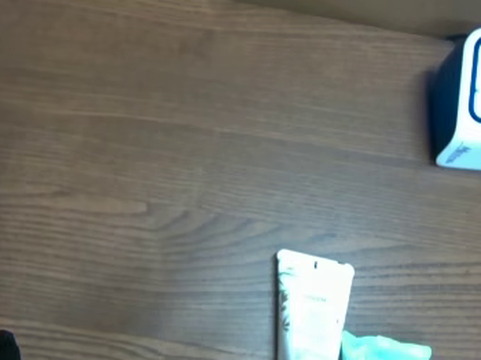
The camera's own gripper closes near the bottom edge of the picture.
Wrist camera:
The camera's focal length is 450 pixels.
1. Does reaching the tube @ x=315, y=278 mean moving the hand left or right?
right
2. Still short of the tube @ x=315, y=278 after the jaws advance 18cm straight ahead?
yes
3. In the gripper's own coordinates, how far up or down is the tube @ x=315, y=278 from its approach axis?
down 17.9cm
